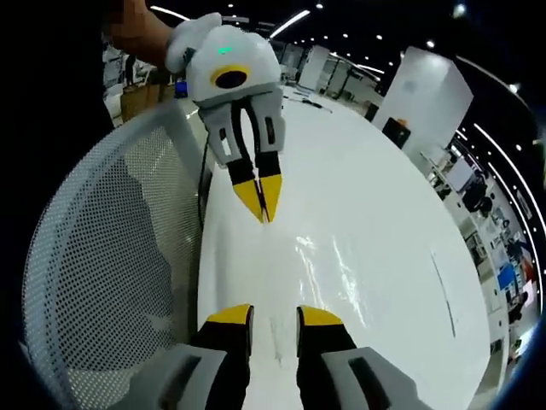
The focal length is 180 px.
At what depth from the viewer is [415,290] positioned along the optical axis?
0.28 m

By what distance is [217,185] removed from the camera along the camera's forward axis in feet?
1.03

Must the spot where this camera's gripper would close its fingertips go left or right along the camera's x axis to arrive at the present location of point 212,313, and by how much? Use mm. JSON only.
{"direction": "left", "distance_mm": 84}

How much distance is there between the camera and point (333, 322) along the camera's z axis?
0.253ft

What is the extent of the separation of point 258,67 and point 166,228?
212 millimetres

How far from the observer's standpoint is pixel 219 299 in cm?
20.0

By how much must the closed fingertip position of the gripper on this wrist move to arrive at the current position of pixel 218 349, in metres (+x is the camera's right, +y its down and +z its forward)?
(-0.034, 0.000, -0.070)

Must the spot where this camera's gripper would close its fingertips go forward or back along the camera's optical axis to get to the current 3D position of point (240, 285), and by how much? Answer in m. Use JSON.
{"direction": "forward", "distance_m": 0.091}

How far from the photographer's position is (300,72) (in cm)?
456.6

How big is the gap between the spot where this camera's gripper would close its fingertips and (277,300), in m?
0.11

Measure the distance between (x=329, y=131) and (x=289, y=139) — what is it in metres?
0.28

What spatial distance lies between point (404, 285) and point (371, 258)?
0.11 metres

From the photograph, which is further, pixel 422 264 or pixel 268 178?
pixel 422 264

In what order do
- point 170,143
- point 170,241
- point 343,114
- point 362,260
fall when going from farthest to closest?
1. point 343,114
2. point 362,260
3. point 170,143
4. point 170,241

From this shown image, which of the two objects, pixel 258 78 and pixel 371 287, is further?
pixel 371 287

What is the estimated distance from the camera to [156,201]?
19.9cm

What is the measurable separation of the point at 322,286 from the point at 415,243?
352 millimetres

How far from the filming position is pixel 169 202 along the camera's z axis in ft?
0.73

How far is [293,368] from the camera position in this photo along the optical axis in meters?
0.16

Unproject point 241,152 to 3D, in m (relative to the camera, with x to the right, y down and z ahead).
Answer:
(-0.030, -0.062, 0.164)

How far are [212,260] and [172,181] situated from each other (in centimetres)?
13.1

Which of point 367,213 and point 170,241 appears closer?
point 170,241

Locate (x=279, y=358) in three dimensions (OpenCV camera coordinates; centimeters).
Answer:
(0.7, 17.1, 17.0)

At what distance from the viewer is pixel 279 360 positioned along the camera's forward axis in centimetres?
16.8

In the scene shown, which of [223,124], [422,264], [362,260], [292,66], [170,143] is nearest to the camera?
[223,124]

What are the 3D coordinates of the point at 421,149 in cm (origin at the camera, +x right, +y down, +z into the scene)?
(219.8, -100.1, 187.4)

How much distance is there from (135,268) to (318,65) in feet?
22.02
